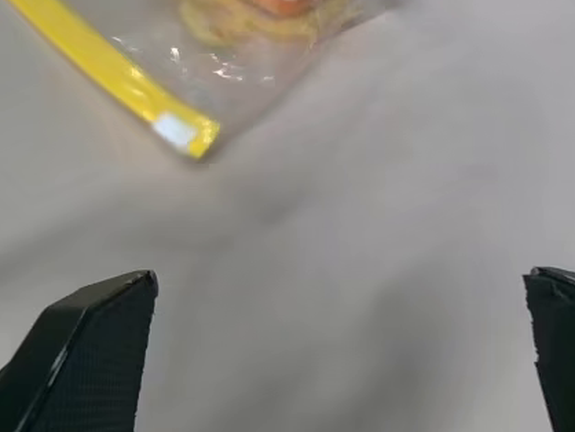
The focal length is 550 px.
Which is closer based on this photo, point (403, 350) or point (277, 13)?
point (403, 350)

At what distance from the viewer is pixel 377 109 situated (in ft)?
0.651

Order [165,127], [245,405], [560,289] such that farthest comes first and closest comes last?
[165,127], [245,405], [560,289]

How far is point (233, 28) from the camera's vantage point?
0.195 m

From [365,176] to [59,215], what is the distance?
96 mm

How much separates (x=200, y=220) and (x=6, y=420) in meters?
0.100

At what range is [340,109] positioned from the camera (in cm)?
19.3

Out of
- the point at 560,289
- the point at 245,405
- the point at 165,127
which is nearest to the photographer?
the point at 560,289

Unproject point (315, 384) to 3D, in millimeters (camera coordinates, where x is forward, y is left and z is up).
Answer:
(139, -7, -44)

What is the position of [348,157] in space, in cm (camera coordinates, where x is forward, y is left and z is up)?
(18.4, -2.1, 1.9)

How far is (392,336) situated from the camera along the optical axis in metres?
0.152

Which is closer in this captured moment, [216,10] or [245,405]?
[245,405]

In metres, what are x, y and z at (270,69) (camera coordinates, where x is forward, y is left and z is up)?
(0.192, 0.006, 0.051)

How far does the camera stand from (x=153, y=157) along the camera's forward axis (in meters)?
0.161

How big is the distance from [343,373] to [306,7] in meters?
0.140

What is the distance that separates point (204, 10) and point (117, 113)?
5.8cm

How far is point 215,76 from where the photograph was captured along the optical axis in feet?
0.598

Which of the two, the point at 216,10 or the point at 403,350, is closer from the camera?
the point at 403,350

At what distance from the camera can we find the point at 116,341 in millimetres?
79

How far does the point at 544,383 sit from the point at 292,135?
115mm

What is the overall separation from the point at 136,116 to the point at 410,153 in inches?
3.71

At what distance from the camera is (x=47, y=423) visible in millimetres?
60

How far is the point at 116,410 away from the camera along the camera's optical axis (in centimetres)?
7.6
